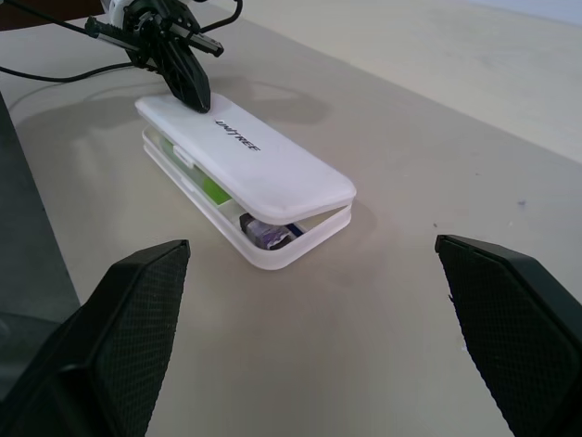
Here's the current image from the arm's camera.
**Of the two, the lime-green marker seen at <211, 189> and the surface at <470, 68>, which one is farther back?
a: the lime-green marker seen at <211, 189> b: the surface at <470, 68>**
b

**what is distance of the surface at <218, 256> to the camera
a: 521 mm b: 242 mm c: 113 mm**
b

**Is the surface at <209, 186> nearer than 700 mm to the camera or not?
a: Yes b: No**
a

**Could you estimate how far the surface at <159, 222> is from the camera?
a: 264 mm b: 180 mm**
a

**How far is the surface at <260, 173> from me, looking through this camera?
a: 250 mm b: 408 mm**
a

